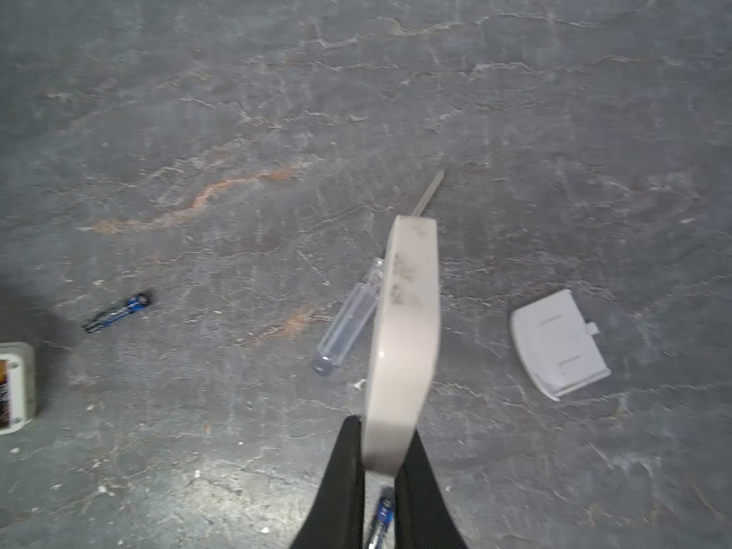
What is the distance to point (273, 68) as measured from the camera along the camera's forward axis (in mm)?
238

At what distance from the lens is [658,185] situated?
7.13 inches

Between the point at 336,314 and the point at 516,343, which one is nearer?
the point at 516,343

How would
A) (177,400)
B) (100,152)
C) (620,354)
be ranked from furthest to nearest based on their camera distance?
(100,152) > (177,400) > (620,354)

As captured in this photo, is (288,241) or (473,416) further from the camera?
(288,241)

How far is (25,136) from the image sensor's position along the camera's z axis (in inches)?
10.47

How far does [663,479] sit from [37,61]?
1.767 ft

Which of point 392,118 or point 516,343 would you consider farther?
point 392,118

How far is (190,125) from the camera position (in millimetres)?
242

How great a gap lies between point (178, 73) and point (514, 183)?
273mm

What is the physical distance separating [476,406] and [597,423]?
0.066 m

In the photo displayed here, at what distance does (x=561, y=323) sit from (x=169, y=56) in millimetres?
348

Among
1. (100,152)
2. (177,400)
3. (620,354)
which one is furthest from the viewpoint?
(100,152)

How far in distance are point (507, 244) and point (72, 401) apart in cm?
30.5

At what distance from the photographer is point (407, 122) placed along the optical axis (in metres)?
0.213

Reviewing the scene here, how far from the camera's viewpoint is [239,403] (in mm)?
203

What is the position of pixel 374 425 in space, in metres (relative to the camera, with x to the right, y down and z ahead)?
(0.002, 0.029, 0.065)

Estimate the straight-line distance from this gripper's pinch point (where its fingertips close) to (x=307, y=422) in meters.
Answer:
0.112

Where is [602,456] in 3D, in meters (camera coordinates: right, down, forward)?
(0.130, 0.093, 0.167)

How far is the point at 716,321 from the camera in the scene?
0.546 ft

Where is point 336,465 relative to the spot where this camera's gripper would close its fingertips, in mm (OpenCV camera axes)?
(-10, -7, -25)

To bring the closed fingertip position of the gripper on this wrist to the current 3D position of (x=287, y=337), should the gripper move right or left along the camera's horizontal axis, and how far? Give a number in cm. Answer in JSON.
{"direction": "left", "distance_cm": 5.4}

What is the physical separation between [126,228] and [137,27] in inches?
6.69

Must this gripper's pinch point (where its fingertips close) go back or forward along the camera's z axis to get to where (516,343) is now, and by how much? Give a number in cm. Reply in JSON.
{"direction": "forward", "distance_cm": 8.1}

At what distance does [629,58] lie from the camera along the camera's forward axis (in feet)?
0.640

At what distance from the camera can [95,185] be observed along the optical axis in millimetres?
247

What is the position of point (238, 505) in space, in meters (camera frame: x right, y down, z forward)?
(-0.076, 0.129, 0.194)
